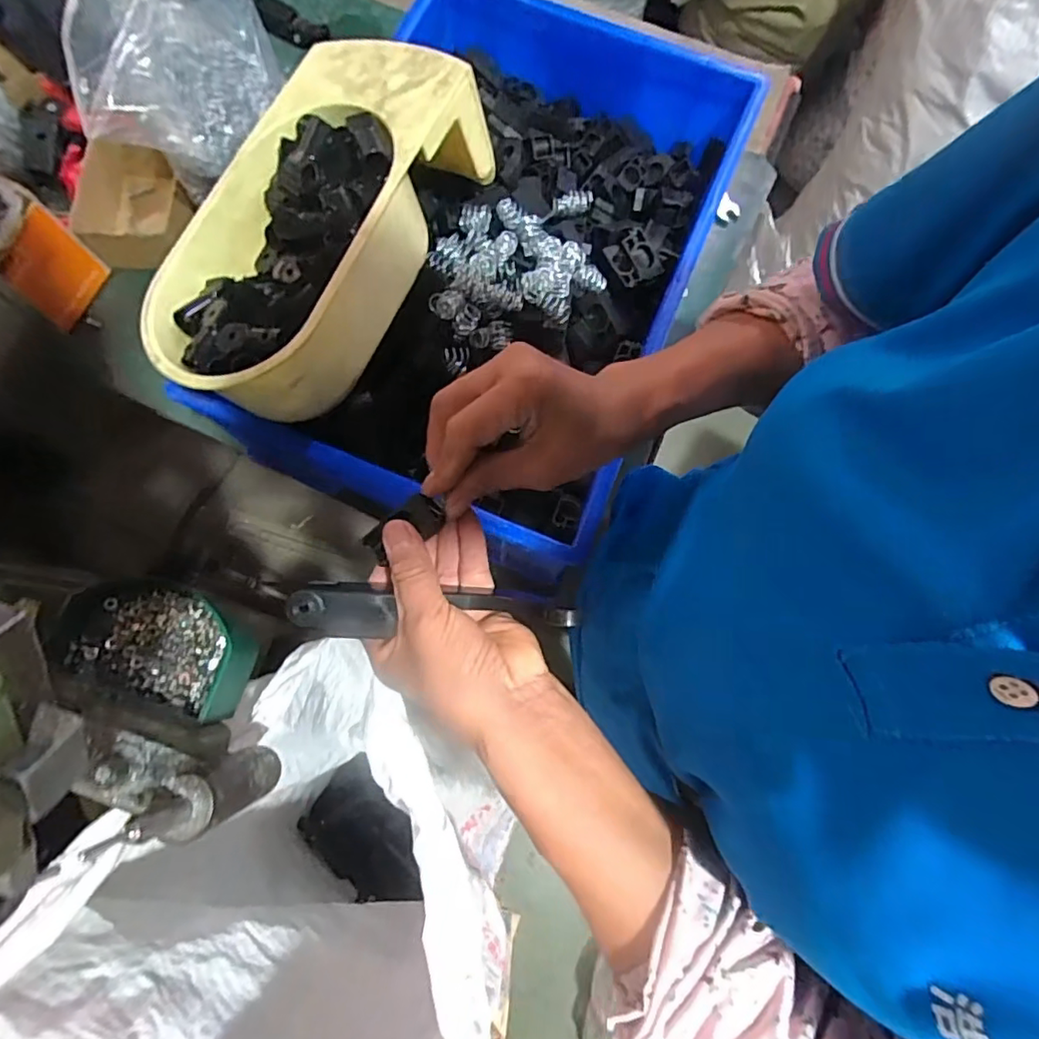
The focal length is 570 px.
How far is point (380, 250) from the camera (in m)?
0.362
